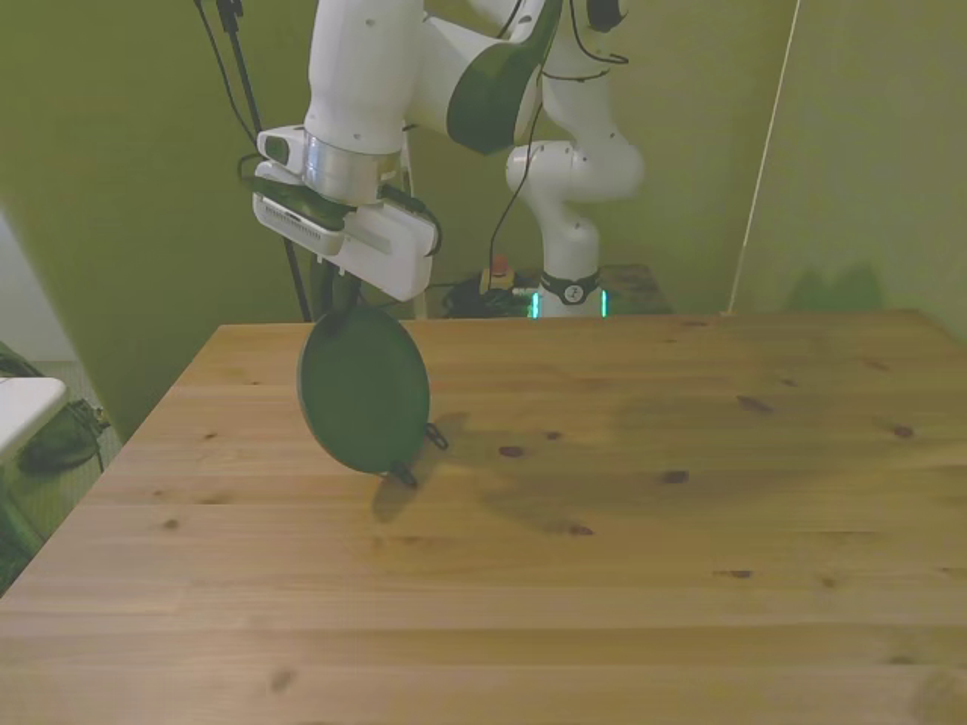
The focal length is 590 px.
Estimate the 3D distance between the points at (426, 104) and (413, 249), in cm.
13.2
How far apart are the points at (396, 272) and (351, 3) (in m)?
0.216
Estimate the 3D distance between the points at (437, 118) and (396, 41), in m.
0.093
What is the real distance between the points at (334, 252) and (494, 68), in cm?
22.4
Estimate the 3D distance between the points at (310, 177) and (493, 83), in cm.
17.8
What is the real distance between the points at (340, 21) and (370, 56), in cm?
3.1
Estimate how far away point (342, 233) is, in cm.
56.0
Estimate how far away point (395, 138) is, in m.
0.511
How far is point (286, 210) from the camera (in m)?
0.582
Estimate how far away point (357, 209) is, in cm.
53.8
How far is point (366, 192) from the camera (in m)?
0.521
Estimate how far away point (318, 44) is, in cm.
45.6
